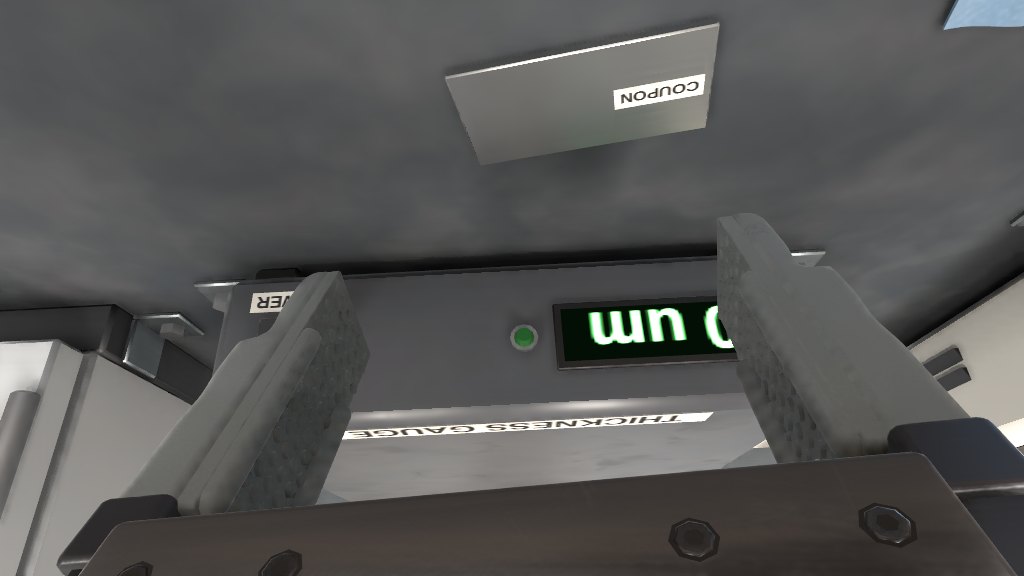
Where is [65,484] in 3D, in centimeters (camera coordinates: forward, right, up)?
(24.6, -18.7, -8.2)

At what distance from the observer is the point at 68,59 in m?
0.157

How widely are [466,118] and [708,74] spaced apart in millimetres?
72

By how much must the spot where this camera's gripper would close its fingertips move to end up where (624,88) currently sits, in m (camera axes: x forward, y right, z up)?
(0.018, 0.028, 0.059)

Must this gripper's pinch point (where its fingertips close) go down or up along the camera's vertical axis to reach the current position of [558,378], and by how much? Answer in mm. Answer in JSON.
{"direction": "down", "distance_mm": 34}

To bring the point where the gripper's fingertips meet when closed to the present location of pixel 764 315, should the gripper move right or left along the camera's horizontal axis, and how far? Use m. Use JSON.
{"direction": "right", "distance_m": 0.041}

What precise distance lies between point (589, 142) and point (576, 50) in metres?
0.037

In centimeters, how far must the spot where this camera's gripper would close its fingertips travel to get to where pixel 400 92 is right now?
7.2

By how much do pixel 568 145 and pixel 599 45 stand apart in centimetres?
3.9

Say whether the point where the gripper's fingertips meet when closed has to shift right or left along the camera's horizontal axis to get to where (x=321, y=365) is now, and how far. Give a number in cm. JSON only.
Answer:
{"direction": "left", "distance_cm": 4.9}

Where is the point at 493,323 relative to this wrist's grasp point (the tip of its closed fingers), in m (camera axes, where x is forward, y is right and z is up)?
(0.081, -0.012, -0.013)

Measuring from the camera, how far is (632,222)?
24.0cm

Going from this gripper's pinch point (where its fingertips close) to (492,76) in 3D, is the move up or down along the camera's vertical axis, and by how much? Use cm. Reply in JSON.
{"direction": "up", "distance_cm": 6.0}

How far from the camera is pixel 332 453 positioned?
0.128m

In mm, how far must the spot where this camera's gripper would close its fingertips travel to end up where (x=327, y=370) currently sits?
54

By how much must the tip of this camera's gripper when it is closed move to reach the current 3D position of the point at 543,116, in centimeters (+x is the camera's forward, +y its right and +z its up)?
(2.6, 0.5, 5.4)

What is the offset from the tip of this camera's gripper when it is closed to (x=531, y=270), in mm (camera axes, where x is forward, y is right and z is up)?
(92, 3, 8)

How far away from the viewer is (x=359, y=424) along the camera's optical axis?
0.727 ft

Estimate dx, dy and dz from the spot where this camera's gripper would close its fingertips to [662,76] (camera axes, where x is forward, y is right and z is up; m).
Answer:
(0.014, 0.038, 0.061)

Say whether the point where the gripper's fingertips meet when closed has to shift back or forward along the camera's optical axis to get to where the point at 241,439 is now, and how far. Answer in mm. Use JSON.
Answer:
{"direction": "back", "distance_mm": 54}
